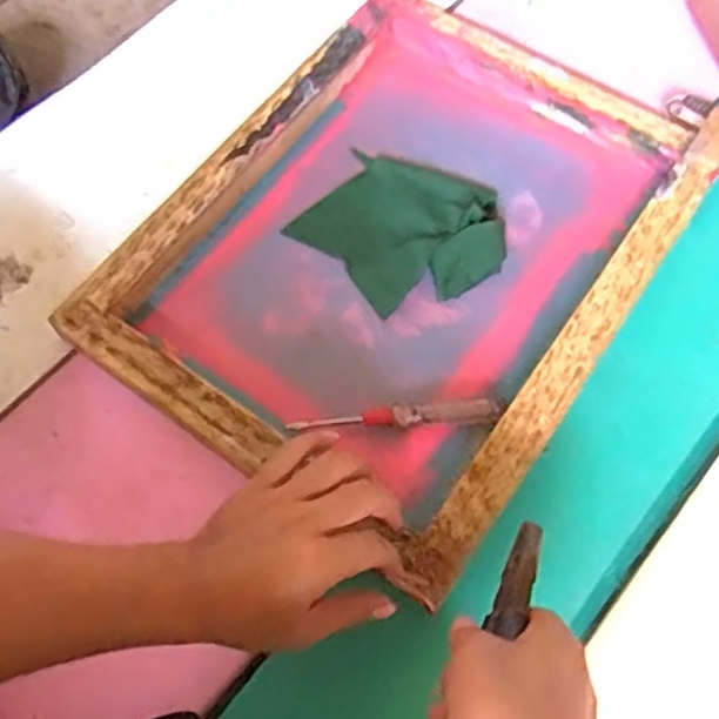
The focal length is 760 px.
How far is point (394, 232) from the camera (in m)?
0.654
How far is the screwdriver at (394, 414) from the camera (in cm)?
59.1
